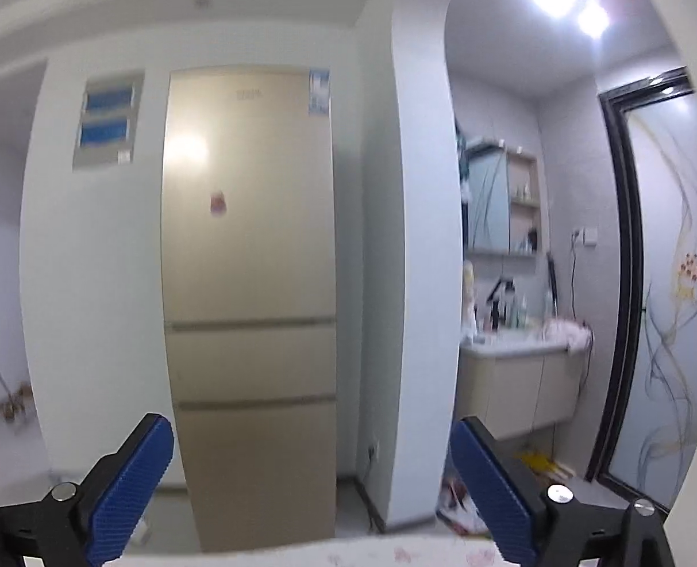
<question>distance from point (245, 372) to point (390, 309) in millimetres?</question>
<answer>I'd say 592 mm.</answer>
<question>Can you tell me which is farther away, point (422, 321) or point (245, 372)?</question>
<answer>The farther one is point (422, 321).</answer>
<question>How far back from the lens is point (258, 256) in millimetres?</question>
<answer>The camera is 997 mm from point (258, 256).</answer>
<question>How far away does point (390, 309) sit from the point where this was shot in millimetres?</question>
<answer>1325 mm, roughly.</answer>
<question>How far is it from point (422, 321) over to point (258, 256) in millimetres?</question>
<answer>604 mm or so.</answer>
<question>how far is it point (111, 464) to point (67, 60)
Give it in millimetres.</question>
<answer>About 2191 mm apart.</answer>
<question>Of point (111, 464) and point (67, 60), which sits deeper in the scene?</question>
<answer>Point (67, 60) is deeper.</answer>
